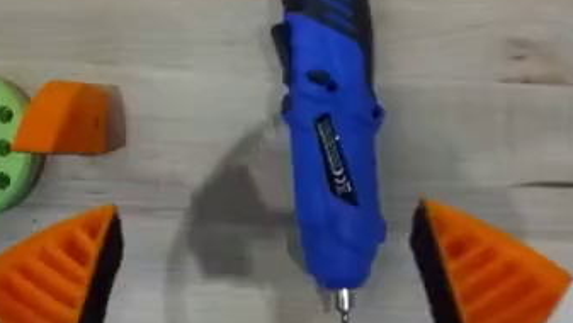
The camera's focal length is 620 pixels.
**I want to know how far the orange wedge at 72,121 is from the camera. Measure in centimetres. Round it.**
31 cm.

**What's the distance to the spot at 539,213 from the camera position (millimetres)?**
378 mm.

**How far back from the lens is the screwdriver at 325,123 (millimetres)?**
333 mm.

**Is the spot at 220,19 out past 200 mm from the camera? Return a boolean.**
True

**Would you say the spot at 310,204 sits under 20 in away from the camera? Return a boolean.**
True

